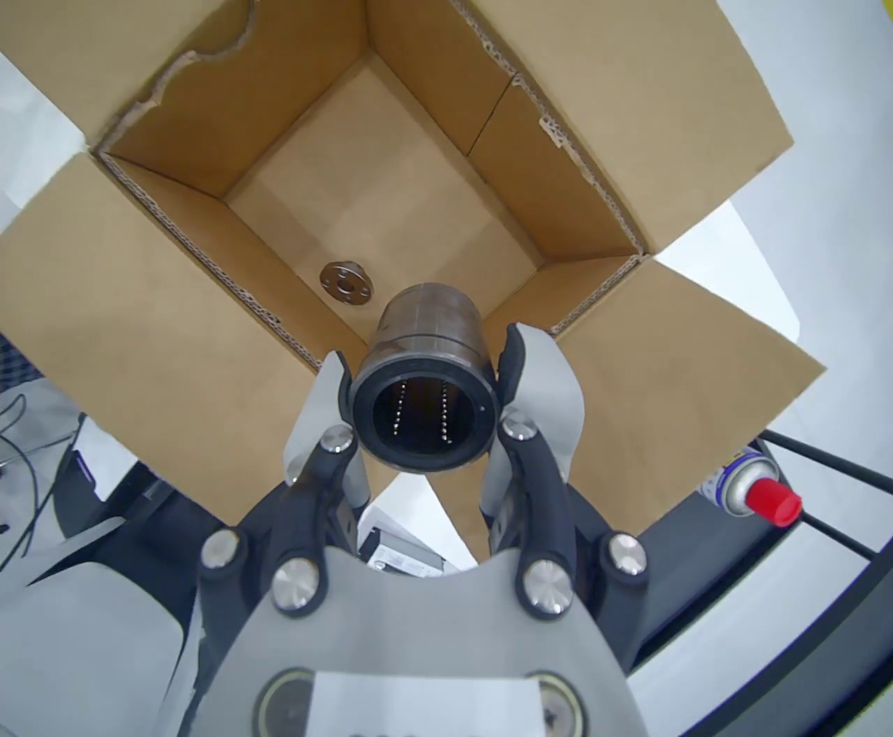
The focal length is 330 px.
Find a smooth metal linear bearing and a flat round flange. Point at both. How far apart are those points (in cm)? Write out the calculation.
Smooth metal linear bearing: pixel (423, 323), depth ≈ 11.2 cm
Flat round flange: pixel (345, 281), depth ≈ 33.9 cm
Difference in the image plane ≈ 10.9 cm
Depth difference = 33.9 - 11.2 = 22.7 cm
Distance = √(difference in the image plane² + depth difference²) = √(10.9² + 22.7²) = 25.2 cm
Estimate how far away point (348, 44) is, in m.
0.289
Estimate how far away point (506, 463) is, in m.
0.086
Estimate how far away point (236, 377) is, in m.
0.219
